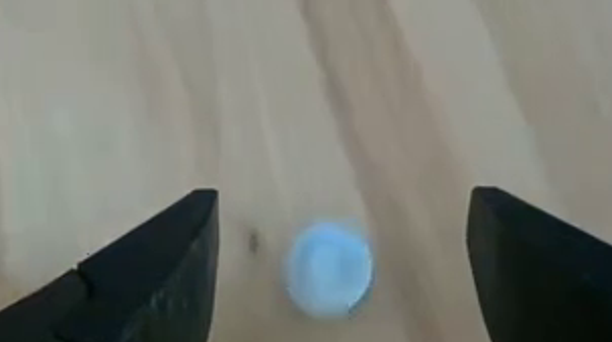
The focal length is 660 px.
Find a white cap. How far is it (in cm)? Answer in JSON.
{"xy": [331, 255], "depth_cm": 12.4}
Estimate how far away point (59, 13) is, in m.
0.193
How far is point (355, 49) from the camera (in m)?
0.181
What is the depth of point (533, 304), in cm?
8.3
